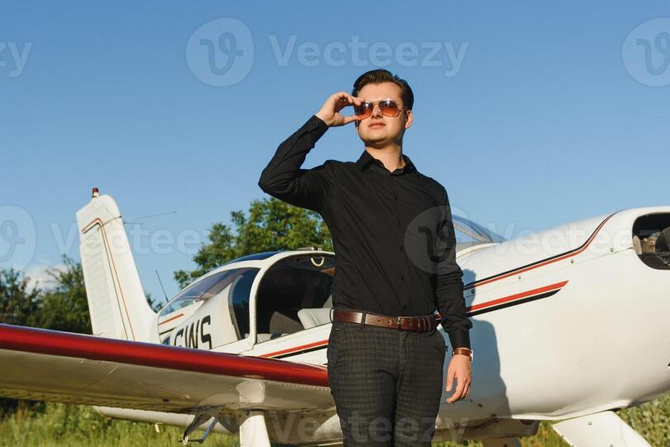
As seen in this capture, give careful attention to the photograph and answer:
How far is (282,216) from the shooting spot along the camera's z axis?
1987 centimetres

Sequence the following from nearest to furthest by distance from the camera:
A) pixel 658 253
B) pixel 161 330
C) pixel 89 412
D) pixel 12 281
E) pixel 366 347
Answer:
pixel 366 347 < pixel 658 253 < pixel 161 330 < pixel 89 412 < pixel 12 281

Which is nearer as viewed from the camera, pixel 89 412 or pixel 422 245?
pixel 422 245

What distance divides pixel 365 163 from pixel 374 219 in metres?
0.28

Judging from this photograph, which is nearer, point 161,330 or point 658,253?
point 658,253

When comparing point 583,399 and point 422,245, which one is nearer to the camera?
point 422,245

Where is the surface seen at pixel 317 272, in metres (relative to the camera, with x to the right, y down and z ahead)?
(-0.17, 0.46, 7.74)

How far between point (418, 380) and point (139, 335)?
635cm

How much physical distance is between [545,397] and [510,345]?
37 cm

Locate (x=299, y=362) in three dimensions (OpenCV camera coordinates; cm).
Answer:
(-27, 105, 618)

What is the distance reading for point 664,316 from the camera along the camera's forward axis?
15.4 ft

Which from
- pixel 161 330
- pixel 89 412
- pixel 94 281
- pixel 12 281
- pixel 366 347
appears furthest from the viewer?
pixel 12 281

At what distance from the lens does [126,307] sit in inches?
372

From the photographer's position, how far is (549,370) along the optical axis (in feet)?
16.4

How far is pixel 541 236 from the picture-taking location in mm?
5291

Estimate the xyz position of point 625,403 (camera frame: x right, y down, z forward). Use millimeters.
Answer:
(1706, 1064, 4985)

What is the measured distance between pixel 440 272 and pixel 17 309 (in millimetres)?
22037

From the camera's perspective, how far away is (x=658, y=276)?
4.70 m

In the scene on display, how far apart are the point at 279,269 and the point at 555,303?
308 centimetres

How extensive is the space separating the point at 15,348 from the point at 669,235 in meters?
3.80

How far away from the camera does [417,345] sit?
3.23 m

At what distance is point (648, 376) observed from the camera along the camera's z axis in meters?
4.82

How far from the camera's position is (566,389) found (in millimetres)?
4973
